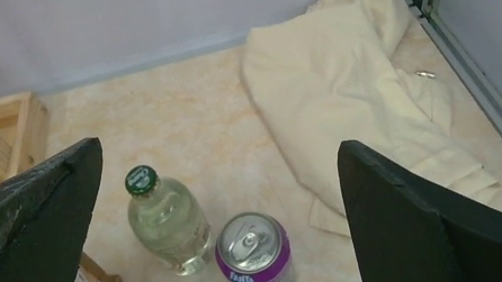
the pale beige cloth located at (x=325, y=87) left-right offset from the fingertips:
right 120mm
end effector lateral offset to the purple can located at (x=252, y=254):
right 21mm
sideways offset of the beverage located at (x=168, y=220) from fingertips:
left 52mm
range to the green cap from gripper tips:
231mm
measured depth of the purple can located at (x=252, y=254):
363mm
depth of the pale beige cloth:
539mm
the beverage located at (x=168, y=220) depth (from camera):
387mm
